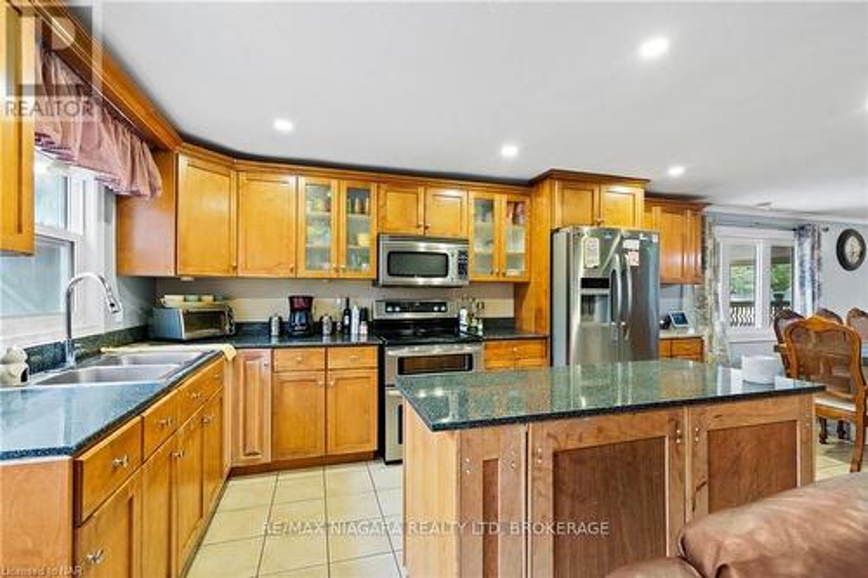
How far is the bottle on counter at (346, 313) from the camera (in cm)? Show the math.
Edge pixels: (347, 296), (344, 334)
Physical size ~ 32.3 cm
Size in pixels = sqrt((347 - 344)**2 + (334 - 296)**2) = 38 px
Focal length ~ 420 px
Depth = focal length * physical size / size in pixels = 420 * 32.3 / 38 = 357.0 cm
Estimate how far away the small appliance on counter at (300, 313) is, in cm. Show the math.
Edge pixels: (300, 295), (300, 336)
Physical size ~ 33.4 cm
Size in pixels = 336 - 295 = 41 px
Depth = focal length * physical size / size in pixels = 420 * 33.4 / 41 = 342.1 cm
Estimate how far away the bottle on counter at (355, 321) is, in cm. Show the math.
Edge pixels: (354, 304), (354, 337)
Physical size ~ 28.3 cm
Size in pixels = 337 - 304 = 33 px
Depth = focal length * physical size / size in pixels = 420 * 28.3 / 33 = 360.2 cm
